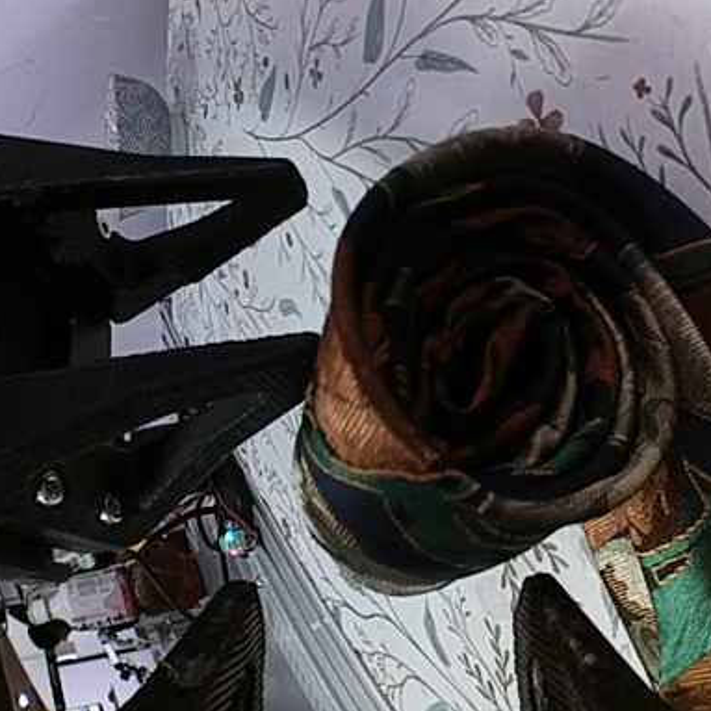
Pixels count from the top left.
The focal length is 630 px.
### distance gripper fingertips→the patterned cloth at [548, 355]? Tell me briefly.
roughly 4.8 cm

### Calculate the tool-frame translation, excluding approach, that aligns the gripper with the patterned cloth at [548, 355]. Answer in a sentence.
Move 2.6 cm right and 3.3 cm up.

